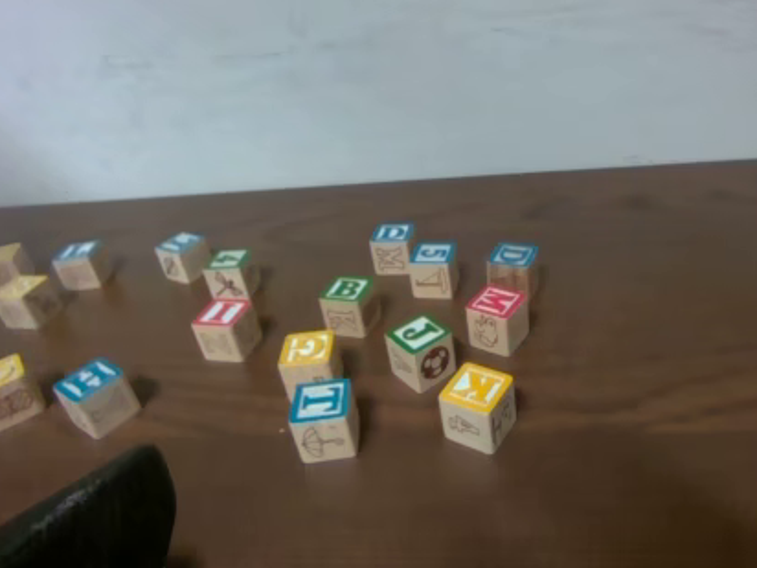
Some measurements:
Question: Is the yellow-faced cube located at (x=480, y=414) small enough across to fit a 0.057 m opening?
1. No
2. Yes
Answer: 2. Yes

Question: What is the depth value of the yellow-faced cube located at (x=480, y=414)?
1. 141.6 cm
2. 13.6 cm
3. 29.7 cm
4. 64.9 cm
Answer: 3. 29.7 cm

